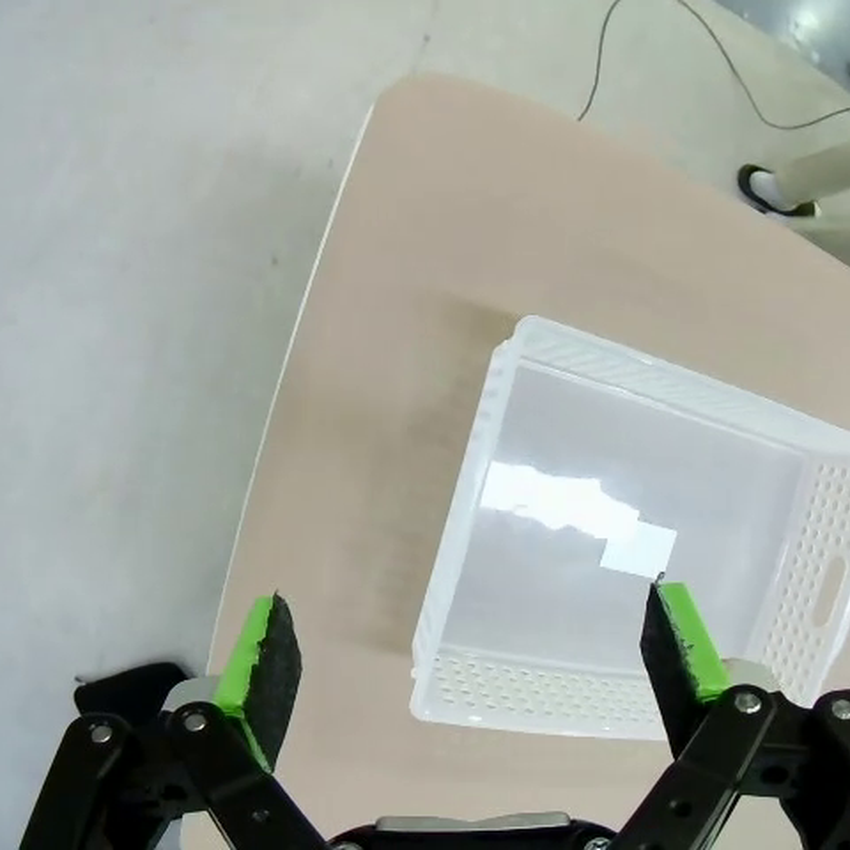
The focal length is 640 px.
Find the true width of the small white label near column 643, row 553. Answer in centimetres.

My estimate is 3 centimetres.

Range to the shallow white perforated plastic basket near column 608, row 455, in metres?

Maybe 0.40 metres.

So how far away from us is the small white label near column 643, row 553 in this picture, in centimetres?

Roughly 41 centimetres.

